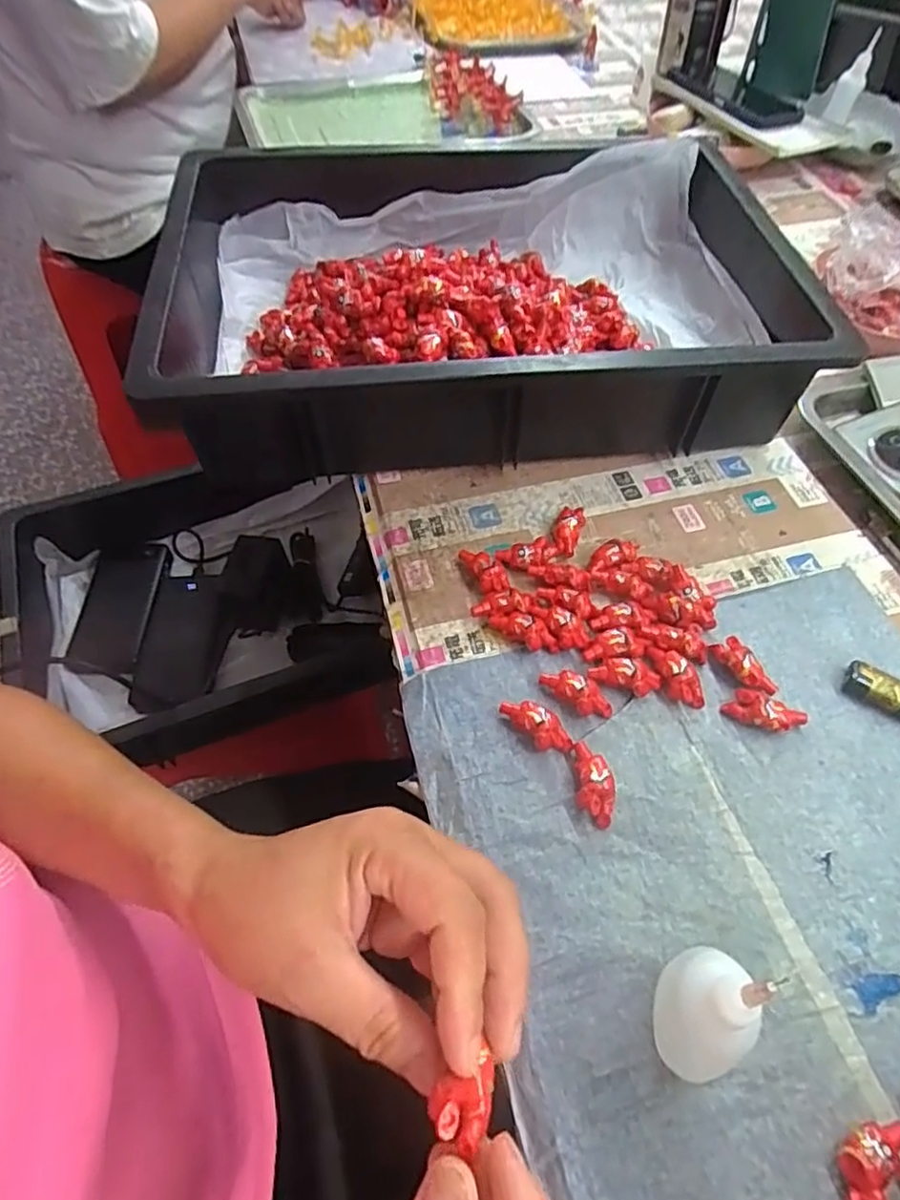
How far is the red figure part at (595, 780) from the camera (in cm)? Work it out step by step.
Edges: (586, 745), (597, 828)
True size: about 4.3 cm
Size in the image = sqrt((597 - 586)^2 + (828 - 745)^2) = 84 px
Focal length: about 650 px
Distance = focal length * true size / size in the image = 650 * 4.3 / 84 = 33.3 cm
